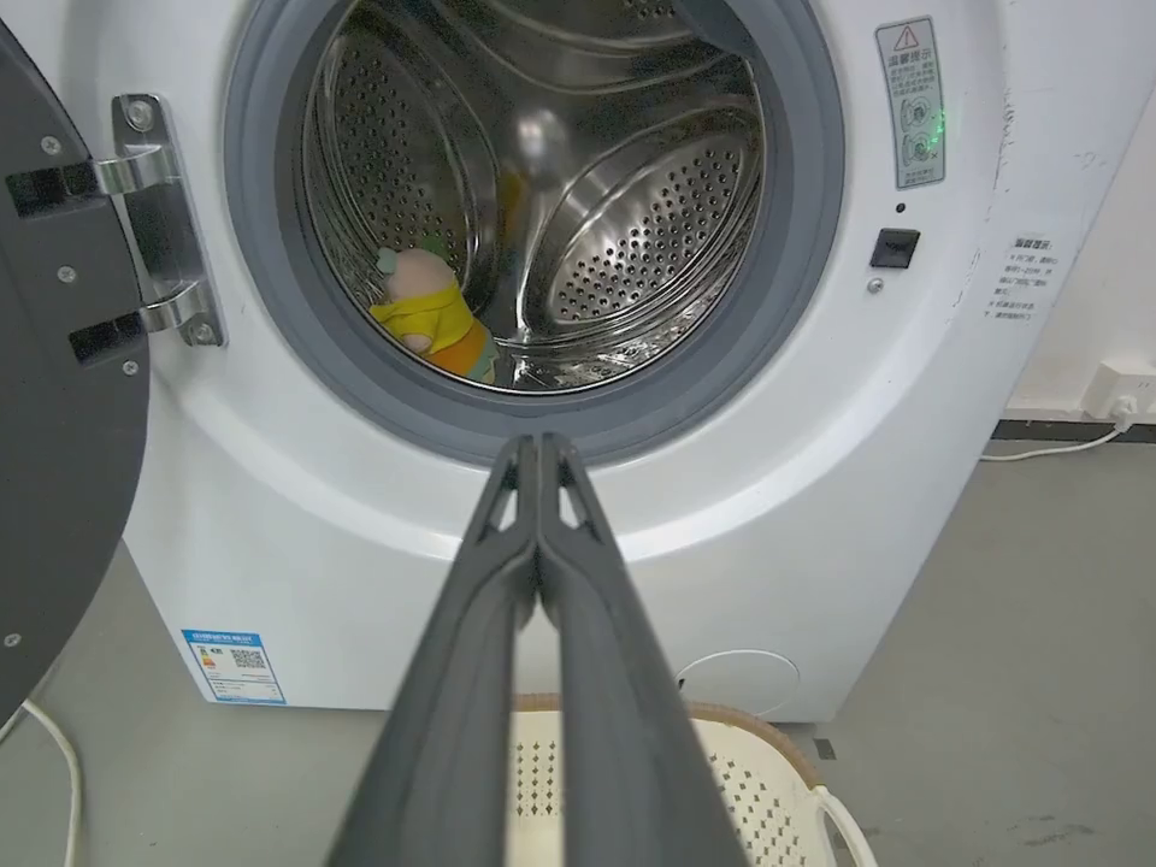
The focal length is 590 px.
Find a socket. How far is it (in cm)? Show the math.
Position in the image: (1132, 381)
Opposite edges: (1093, 376), (1149, 407)
Span in pixels = √((1149 - 1093)² + (407 - 376)²) = 64 px
Actual span ≈ 11.0 cm
Depth = focal length × actual span / span in pixels = 590 × 11.0 / 64 = 101.4 cm
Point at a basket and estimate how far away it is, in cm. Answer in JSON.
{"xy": [779, 802], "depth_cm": 43.2}
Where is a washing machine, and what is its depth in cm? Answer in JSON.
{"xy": [57, 239], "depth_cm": 26.8}
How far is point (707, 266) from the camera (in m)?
0.696
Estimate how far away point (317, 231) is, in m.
0.398
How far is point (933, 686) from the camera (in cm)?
63.4
